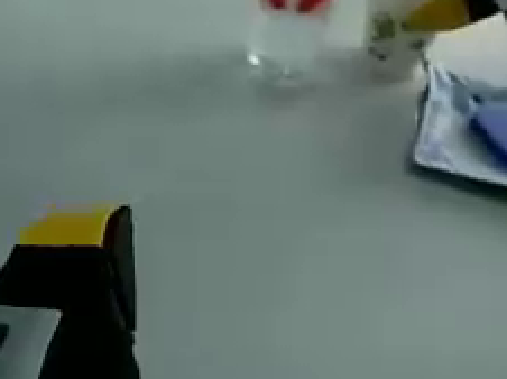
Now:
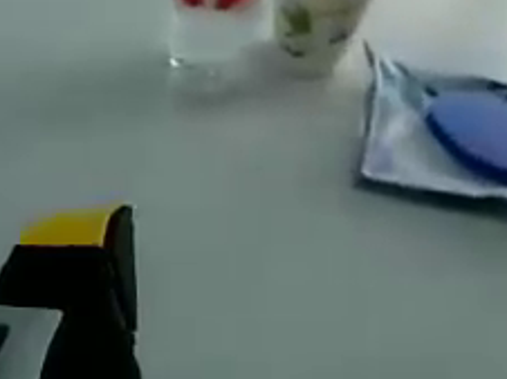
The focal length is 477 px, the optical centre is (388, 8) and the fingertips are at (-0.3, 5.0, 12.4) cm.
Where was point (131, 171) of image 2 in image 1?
[197, 156]
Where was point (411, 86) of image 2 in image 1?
[461, 93]
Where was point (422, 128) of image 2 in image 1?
[467, 129]
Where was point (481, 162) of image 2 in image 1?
out of view
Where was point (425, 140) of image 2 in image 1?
[469, 138]
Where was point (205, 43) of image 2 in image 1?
[284, 43]
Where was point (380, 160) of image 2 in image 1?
[429, 151]
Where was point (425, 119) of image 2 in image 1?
[469, 122]
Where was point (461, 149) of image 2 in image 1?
[500, 148]
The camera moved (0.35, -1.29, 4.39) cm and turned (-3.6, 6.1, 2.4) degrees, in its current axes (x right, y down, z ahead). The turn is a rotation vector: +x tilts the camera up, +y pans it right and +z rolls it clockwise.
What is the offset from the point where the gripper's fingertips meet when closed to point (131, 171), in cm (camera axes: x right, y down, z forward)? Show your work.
Same point in image 1: (197, 156)
Lens distortion: too large to triangulate
Depth ≈ 21.0 cm
Right of the camera ≈ -13.3 cm
Down from the camera ≈ 8.4 cm
Offset = (right, down, depth) − fingertips = (-13.3, 8.4, 21.0) − (-0.3, 5.0, 12.4) = (-13.0, 3.4, 8.6) cm
Between the fingers? no
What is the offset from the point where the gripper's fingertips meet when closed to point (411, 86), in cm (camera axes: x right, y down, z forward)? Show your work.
Same point in image 1: (461, 93)
Lens distortion: small
With the camera's turn undone = (461, 93) rotated by (3.6, -6.1, -2.4) degrees = (412, 60)
Parallax in y = 60 − 86 = -26 px
Pixels from centre = 60 − 8 = 52 px
Depth = (focal length × move down − pixels from centre × move ahead) ÷ parallax = (477 × (-1.29) − 52 × 4.39) ÷ (-26) = (-615.33 − 228.28) ÷ (-26) = -843.61 ÷ (-26) = 32.4 cm
Right of the camera = (x − centre x) × depth ÷ focal length = (411 − 388) × 32.4 ÷ 477 = 1.6 cm
Down from the camera = (y − centre y) × depth ÷ focal length = (86 − 8) × 32.4 ÷ 477 = 5.3 cm
Offset = (right, down, depth) − fingertips = (1.6, 5.3, 32.4) − (-0.3, 5.0, 12.4) = (1.9, 0.3, 20.0) cm
Between the fingers? no
